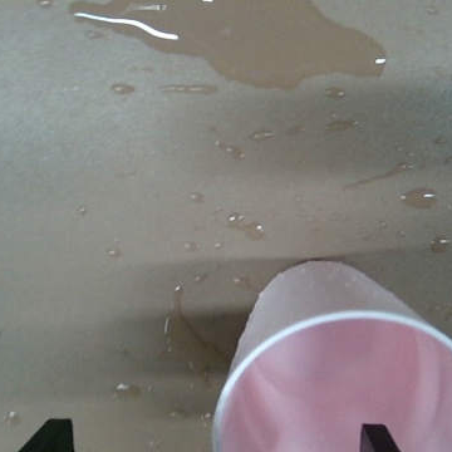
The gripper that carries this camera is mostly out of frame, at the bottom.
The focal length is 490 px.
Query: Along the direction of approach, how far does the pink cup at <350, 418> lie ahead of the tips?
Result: approximately 0.029 metres
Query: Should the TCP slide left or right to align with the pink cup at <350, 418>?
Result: right
